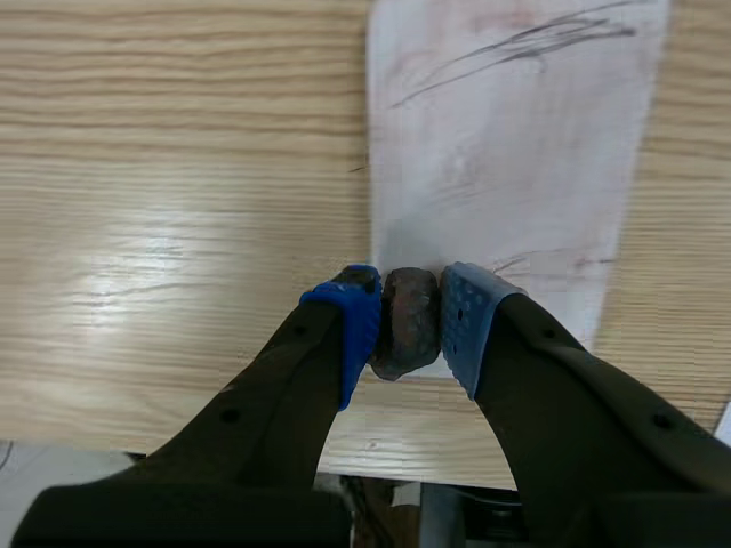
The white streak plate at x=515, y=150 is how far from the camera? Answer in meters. It's 0.097 m away.
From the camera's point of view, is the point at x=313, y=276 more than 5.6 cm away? Yes
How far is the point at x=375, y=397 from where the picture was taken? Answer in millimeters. It's 152 mm away.
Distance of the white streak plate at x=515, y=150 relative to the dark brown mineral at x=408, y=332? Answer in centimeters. roughly 5.6 cm
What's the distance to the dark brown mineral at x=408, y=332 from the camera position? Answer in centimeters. I'd estimate 12.6 cm.
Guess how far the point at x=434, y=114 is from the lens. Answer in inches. Approximately 3.7 in.
